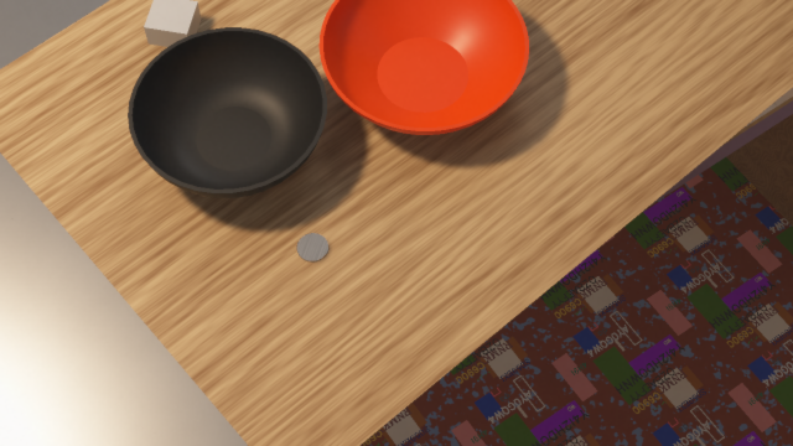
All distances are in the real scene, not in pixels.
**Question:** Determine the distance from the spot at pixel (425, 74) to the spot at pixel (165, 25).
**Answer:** approx. 19.3cm

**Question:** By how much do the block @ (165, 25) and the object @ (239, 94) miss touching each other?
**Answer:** approx. 2.5cm

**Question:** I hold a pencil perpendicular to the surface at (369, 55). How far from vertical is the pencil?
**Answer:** approx. 32°

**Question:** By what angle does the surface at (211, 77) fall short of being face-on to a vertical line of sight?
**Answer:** approx. 43°

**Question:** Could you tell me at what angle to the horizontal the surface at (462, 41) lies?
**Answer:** approx. 31°

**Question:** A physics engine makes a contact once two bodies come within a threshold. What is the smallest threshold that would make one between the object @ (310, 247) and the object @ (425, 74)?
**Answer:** approx. 8.4cm

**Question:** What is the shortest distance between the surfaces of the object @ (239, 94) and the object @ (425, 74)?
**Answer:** approx. 0.4cm

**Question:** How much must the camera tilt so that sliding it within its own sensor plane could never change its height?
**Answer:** approx. 29°

